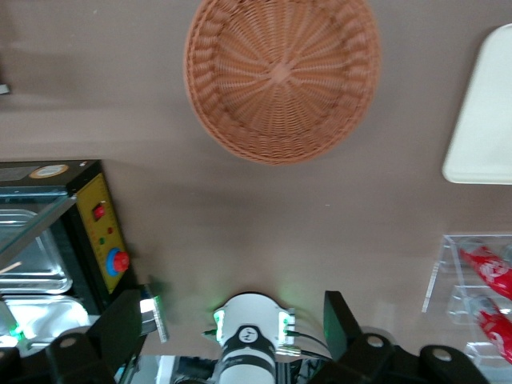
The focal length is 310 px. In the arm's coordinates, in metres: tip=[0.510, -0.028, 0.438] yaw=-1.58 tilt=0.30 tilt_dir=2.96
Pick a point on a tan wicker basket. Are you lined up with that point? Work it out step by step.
Tan wicker basket: at (282, 72)
Where the gripper would land: (261, 119)
Offset right in the picture ~ 0.033 m
Offset up in the picture ~ 0.076 m
Picture right, in the arm's axes = (cos(yaw), sin(yaw)) = (cos(-1.58), sin(-1.58)) = (-0.009, -1.000)
Picture up, in the arm's axes = (-sin(yaw), cos(yaw)) = (1.000, -0.009)
Move = offset right * picture right + offset up * picture up = 0.033 * (-0.009, -1.000) + 0.076 * (1.000, -0.009) = (0.076, -0.034) m
Goal = tip + move = (0.510, -0.028) + (0.076, -0.034) = (0.586, -0.062) m
Distance to move = sqrt(0.076**2 + (-0.034)**2) = 0.083 m
Lined up (within 0.02 m)? 0.083 >= 0.02, so no
